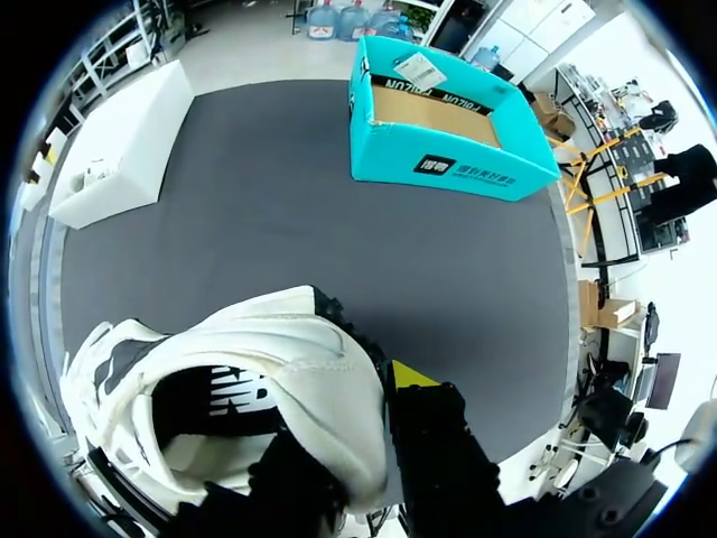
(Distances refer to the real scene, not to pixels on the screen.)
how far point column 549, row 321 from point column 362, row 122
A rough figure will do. Close to 24 in.
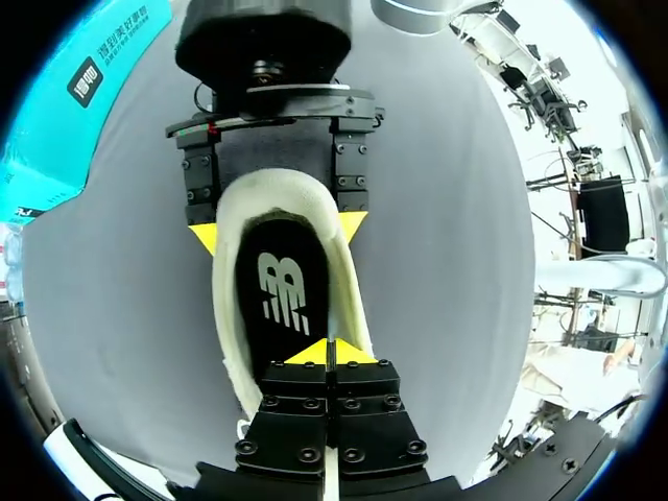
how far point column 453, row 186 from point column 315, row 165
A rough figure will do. Close to 6 in.
